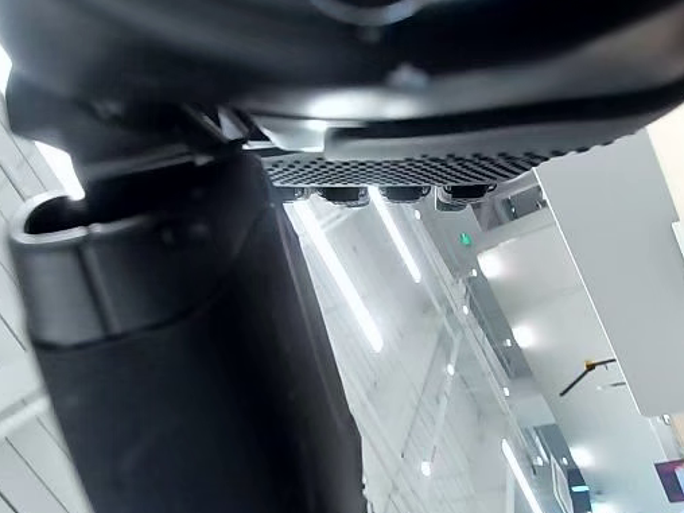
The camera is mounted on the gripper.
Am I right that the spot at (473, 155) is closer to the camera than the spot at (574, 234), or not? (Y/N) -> Y
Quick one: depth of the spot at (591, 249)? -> 113.1 centimetres
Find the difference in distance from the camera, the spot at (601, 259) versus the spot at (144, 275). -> 107.9 centimetres
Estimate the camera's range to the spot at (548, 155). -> 7.1 centimetres
